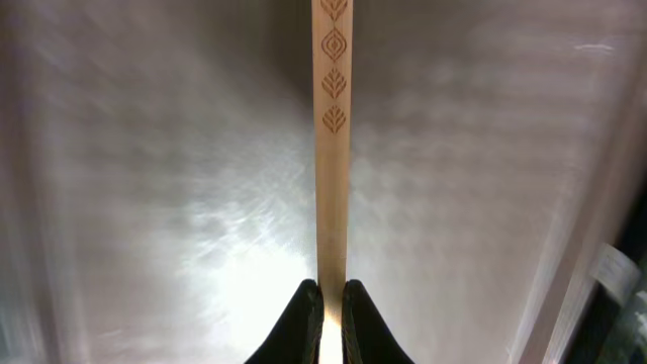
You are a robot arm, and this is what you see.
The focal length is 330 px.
> Who's farther from the camera here, the spot at (77, 303) or the spot at (536, 277)? Reply in plain English.
The spot at (536, 277) sits farther back.
> So how far is the spot at (77, 303) from the spot at (242, 68)? Reply in plain English.
approx 148 millimeters
> Is it the spot at (242, 68) or the spot at (310, 194) that's closer to the camera? Reply in plain English.
Should be the spot at (242, 68).
> Depth to the spot at (364, 133), please. Reply in plain English.
Around 156 millimeters.
> From the camera's point of view, is the spot at (32, 84) or the spot at (567, 275) farther away? Reply in plain English.
the spot at (567, 275)
> How far is the spot at (567, 275) from the spot at (32, 84)? Reply in plain English.
Around 293 millimeters, point to point.
